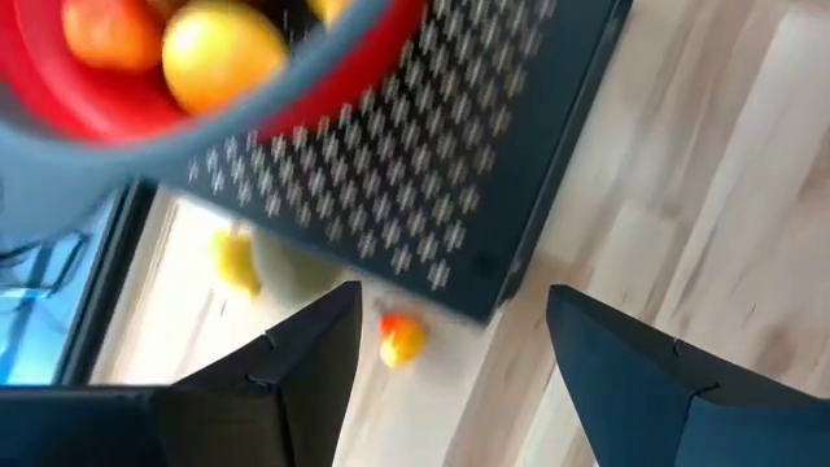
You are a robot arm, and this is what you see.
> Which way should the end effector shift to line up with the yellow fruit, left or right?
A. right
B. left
B
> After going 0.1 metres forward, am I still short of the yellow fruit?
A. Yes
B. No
A
